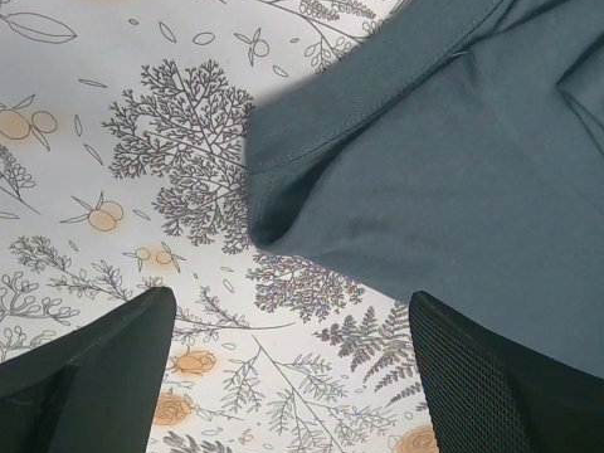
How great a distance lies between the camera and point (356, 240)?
211 mm

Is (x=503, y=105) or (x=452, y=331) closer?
(x=452, y=331)

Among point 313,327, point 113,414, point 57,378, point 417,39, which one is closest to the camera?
point 57,378

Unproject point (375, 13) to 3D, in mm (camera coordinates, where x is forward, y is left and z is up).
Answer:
(176, -26, 75)

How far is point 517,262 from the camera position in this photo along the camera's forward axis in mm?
236

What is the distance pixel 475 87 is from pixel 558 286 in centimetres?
12.6

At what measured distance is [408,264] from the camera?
0.225 m

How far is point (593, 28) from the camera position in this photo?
0.177 metres

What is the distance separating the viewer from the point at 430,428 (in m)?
0.319

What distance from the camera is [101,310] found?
0.223 meters

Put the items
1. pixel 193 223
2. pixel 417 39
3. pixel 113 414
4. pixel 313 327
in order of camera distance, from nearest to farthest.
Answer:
pixel 113 414 < pixel 417 39 < pixel 193 223 < pixel 313 327

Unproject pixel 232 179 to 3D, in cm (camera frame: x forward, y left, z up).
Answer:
(20.0, 2.8, 1.9)

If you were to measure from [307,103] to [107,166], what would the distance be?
0.080 meters

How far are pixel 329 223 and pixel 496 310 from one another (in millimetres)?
109

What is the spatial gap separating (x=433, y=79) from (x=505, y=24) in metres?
0.030

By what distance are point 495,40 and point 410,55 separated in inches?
1.16

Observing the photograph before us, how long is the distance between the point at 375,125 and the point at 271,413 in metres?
0.180

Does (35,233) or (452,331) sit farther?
(35,233)

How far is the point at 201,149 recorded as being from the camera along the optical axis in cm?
19.1

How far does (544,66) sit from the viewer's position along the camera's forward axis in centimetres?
18.1

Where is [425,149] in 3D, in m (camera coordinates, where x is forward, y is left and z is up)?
(0.195, -0.048, 0.030)

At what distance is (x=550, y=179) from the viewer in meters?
0.212

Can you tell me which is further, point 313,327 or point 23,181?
point 313,327
